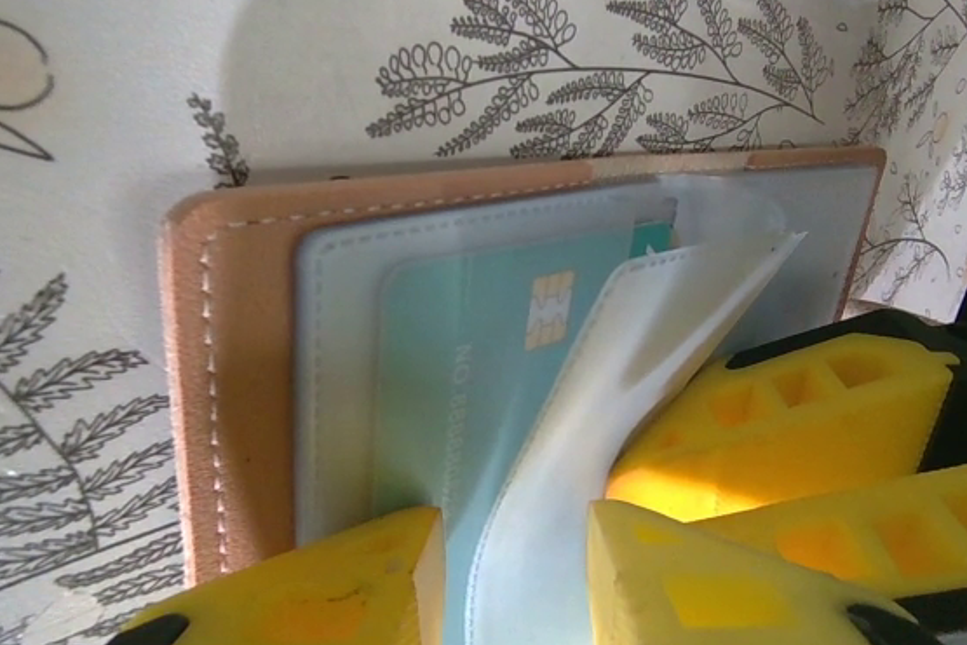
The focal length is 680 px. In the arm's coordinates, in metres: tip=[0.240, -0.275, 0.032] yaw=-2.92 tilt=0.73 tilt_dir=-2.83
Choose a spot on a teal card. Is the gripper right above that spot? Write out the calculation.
Teal card: at (466, 375)
Spot straight below the gripper: (461, 493)
Gap right in the image ≈ 0.000 m
Gap up in the image ≈ 0.020 m
Image right, in the arm's axes = (cos(yaw), sin(yaw)) = (cos(-2.92), sin(-2.92)) = (-0.976, -0.220)
Image up, in the arm's axes = (-sin(yaw), cos(yaw)) = (0.220, -0.976)
Move = gap right × image right + gap up × image up = 0.000 × (-0.976, -0.220) + 0.020 × (0.220, -0.976) = (0.004, -0.020) m
Goal = tip + move = (0.240, -0.275) + (0.004, -0.020) = (0.244, -0.295) m
Distance to move = √(0.004² + (-0.020)²) = 0.02040 m
Lined up (within 0.02 m)? 0.02040 ≥ 0.02, so no
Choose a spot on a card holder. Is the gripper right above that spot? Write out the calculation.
Card holder: at (222, 375)
Spot straight below the gripper: (461, 493)
Gap right in the image ≈ -0.031 m
Gap up in the image ≈ 0.033 m
Image right, in the arm's axes = (cos(yaw), sin(yaw)) = (cos(-2.92), sin(-2.92)) = (-0.976, -0.220)
Image up, in the arm's axes = (-sin(yaw), cos(yaw)) = (0.220, -0.976)
Move = gap right × image right + gap up × image up = -0.031 × (-0.976, -0.220) + 0.033 × (0.220, -0.976) = (0.038, -0.025) m
Goal = tip + move = (0.240, -0.275) + (0.038, -0.025) = (0.278, -0.300) m
Distance to move = √(0.038² + (-0.025)²) = 0.045 m
Lined up (within 0.02 m)? 0.045 ≥ 0.02, so no
